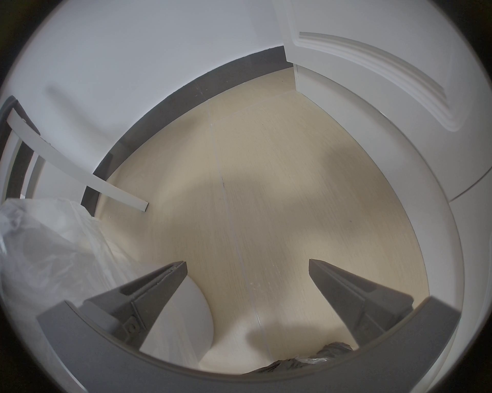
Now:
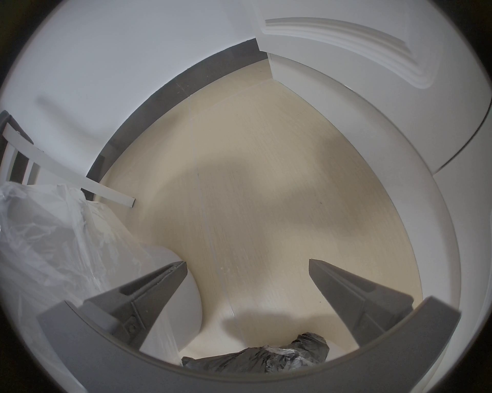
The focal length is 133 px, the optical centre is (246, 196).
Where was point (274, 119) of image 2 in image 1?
[302, 132]
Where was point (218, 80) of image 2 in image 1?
[238, 87]
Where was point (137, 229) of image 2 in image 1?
[151, 235]
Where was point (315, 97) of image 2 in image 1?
[343, 115]
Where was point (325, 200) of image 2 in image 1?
[354, 218]
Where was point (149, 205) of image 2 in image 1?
[166, 211]
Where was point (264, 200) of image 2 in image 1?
[296, 216]
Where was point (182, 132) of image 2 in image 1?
[202, 137]
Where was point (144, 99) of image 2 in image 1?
[161, 99]
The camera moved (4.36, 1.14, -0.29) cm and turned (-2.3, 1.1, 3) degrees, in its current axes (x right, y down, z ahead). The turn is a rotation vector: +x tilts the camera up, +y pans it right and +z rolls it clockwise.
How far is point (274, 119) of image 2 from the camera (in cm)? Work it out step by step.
Match in image 1: (302, 132)
Lens distortion: too large to triangulate
Depth by eye: about 23.2 cm
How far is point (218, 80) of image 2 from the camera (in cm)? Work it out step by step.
Match in image 1: (238, 87)
Lens distortion: too large to triangulate
Depth by eye: about 39.1 cm
